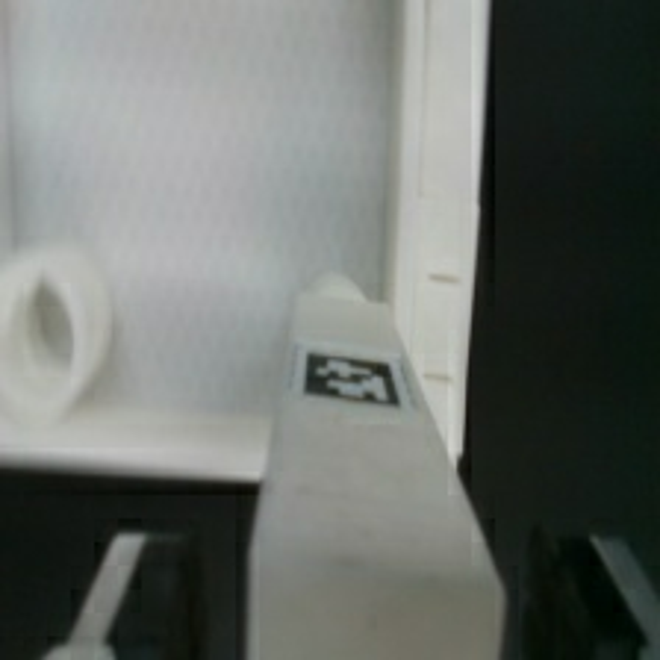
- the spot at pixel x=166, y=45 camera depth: 175 millimetres
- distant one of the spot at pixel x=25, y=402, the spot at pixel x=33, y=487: The spot at pixel x=33, y=487
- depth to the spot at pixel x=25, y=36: 170 millimetres
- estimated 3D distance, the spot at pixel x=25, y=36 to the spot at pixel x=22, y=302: 55 millimetres
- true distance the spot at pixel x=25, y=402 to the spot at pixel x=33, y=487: 41 millimetres
